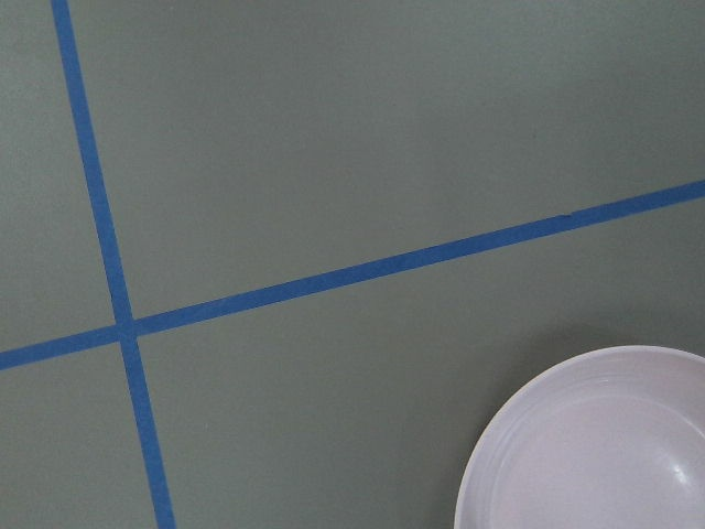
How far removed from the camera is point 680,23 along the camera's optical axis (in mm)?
314

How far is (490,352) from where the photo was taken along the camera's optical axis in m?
0.298

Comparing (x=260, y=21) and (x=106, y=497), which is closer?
(x=106, y=497)

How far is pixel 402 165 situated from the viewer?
307 mm

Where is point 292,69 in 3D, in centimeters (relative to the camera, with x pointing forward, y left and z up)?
(31.2, 3.7, 12.0)

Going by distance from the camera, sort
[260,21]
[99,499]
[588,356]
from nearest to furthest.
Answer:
[588,356]
[99,499]
[260,21]

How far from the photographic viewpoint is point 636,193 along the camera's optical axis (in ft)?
1.002

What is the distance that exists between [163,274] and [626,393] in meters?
0.274

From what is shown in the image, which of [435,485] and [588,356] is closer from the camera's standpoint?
[588,356]

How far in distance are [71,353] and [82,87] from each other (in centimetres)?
16.1

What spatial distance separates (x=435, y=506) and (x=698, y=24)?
333 mm

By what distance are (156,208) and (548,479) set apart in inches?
10.79

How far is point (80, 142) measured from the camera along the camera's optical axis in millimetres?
309

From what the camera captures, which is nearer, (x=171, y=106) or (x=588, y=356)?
(x=588, y=356)

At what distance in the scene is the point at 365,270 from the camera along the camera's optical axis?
0.303m

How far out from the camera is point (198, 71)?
31.2cm

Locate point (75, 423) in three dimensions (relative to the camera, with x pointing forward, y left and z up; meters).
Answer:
(0.295, 0.161, -0.091)

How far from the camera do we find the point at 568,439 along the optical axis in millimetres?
286

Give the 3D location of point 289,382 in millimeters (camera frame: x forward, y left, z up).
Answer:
(297, 37, -68)

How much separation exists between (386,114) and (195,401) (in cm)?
20.4

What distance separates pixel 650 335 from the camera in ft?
0.980

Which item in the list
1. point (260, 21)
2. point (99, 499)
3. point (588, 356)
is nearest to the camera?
point (588, 356)

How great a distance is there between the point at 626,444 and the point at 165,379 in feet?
0.869
